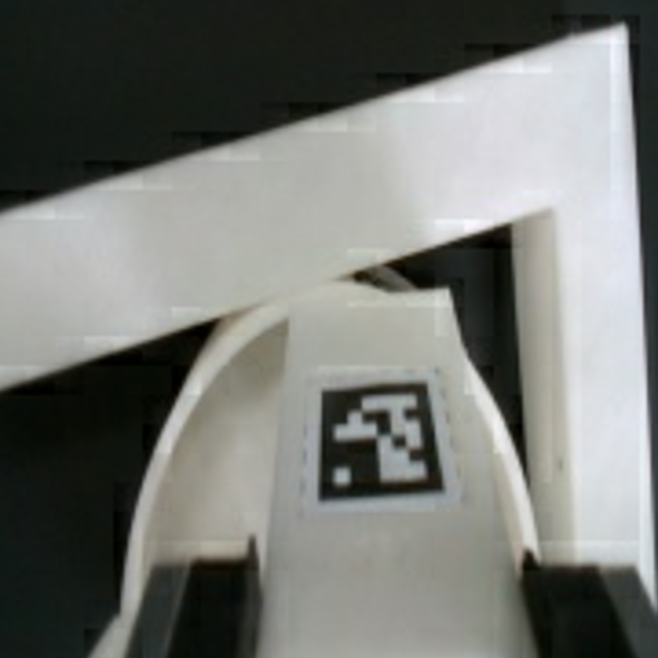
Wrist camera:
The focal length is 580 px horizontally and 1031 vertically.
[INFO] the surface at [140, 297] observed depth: 0.128 m
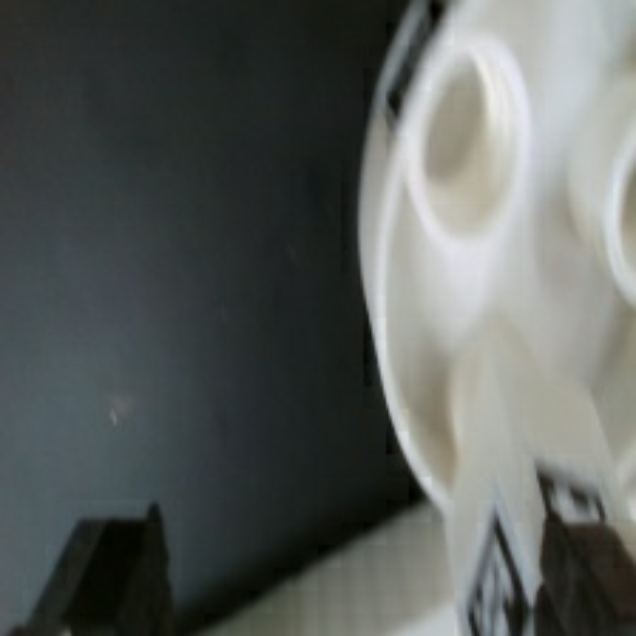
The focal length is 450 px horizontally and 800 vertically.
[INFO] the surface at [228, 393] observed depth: 0.163 m
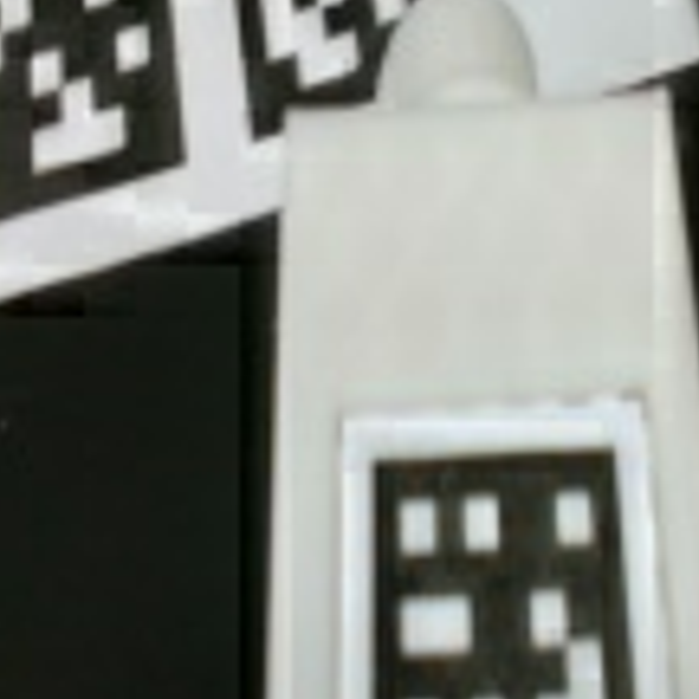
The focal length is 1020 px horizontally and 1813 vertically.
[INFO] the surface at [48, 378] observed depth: 0.200 m
